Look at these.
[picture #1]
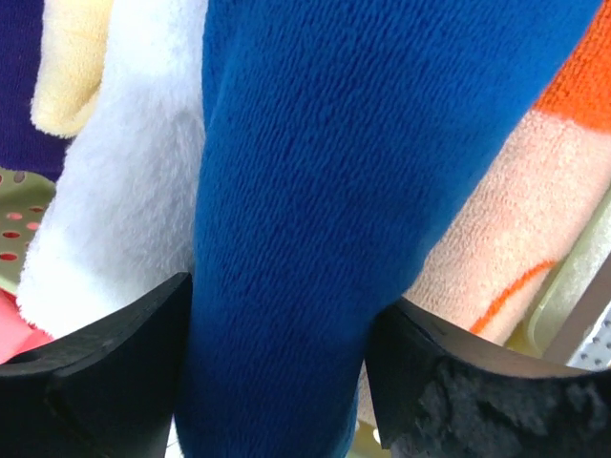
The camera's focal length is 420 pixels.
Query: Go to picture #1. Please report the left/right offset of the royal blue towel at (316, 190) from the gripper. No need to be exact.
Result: 1 cm right
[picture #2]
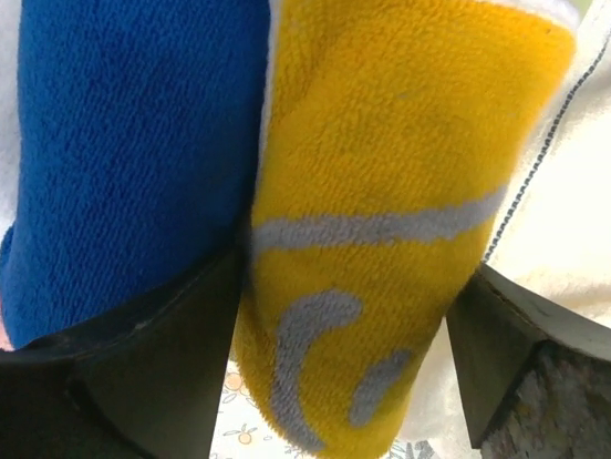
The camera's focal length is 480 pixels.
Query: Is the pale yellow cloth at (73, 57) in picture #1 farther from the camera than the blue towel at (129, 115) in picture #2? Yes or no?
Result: Yes
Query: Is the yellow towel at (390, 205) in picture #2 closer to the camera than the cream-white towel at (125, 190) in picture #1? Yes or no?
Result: Yes
